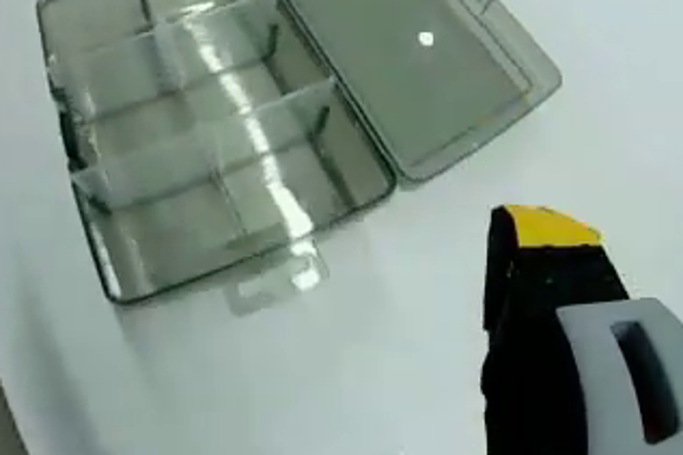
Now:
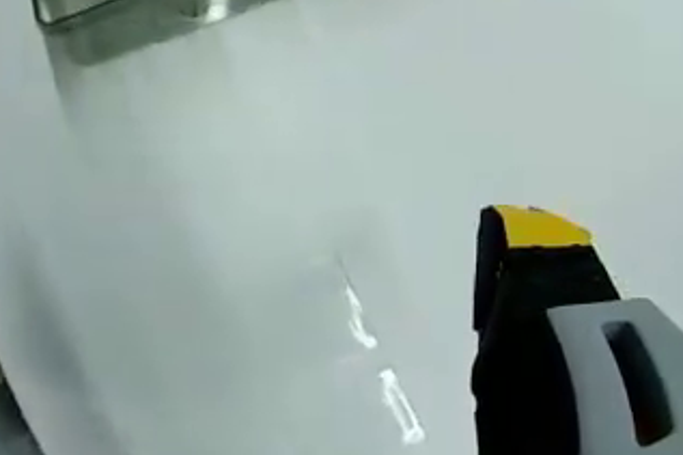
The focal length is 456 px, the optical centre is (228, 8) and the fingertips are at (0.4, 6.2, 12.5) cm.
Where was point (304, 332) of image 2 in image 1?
out of view
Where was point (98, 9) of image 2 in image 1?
[171, 289]
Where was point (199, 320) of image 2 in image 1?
out of view
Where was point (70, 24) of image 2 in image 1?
[141, 301]
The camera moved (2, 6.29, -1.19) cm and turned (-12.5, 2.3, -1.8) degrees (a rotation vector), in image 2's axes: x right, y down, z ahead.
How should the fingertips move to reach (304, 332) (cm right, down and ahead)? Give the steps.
Match in image 1: out of view, so can't triangulate
Depth ≈ 14.9 cm
Right of the camera ≈ 3.1 cm
Down from the camera ≈ 13.1 cm
Offset = (right, down, depth) - fingertips = (3.1, 13.1, 14.9) - (0.4, 6.2, 12.5) = (2.7, 6.9, 2.4) cm
Between the fingers? no
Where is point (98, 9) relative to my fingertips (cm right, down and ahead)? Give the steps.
Match in image 1: (171, 289)
Lens distortion: too large to triangulate
Depth ≈ 16.8 cm
Right of the camera = (x - centre x) * depth / focal length = (98 - 228) * 16.8 / 456 = -4.8 cm
Down from the camera = (y - centre y) * depth / focal length = (9 - 8) * 16.8 / 456 = 0.0 cm
Offset = (right, down, depth) - fingertips = (-4.8, 0.0, 16.8) - (0.4, 6.2, 12.5) = (-5.2, -6.2, 4.3) cm
Between the fingers? no
